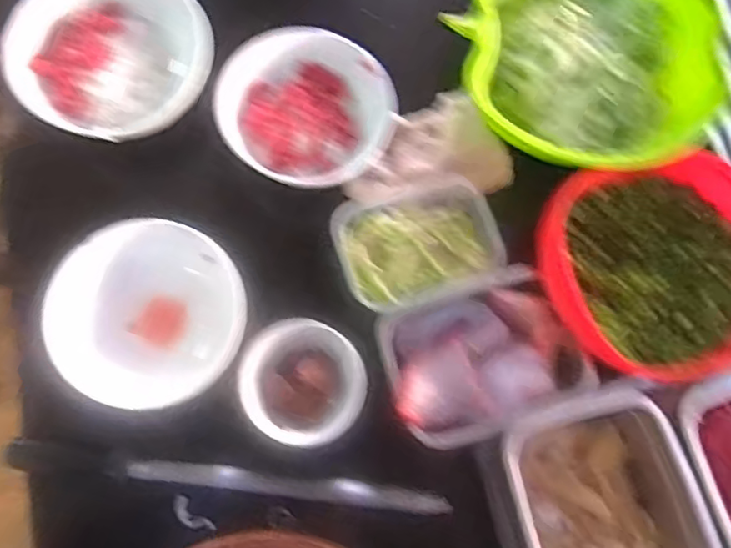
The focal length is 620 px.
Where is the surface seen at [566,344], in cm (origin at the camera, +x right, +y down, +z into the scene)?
(18.7, 6.4, 59.1)

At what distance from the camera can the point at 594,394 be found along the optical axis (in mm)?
560

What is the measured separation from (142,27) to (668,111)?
0.566 metres

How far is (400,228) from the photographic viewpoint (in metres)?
0.629

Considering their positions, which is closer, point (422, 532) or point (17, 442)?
point (17, 442)

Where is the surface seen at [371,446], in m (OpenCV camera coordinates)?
(0.006, 0.196, 0.717)

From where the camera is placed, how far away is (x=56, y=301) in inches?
21.34

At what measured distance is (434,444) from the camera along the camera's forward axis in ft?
1.774

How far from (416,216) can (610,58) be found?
261mm

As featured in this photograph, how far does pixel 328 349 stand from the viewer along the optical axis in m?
0.576

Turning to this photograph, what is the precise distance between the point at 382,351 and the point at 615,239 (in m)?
0.262

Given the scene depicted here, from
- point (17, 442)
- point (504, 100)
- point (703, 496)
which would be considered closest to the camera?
point (703, 496)

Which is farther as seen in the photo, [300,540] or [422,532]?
[422,532]

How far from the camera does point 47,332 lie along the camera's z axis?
1.745 ft

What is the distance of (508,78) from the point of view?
658mm

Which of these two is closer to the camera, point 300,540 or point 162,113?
point 300,540

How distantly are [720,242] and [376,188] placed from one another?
345 mm

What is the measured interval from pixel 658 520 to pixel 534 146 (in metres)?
0.363

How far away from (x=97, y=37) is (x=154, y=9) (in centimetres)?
6.6

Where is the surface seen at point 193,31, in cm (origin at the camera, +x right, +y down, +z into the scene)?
(-17.6, -24.9, 61.6)

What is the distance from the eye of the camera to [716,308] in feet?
2.009

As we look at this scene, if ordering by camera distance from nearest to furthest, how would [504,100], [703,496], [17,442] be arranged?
[703,496] < [17,442] < [504,100]

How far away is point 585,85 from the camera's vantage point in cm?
64.9
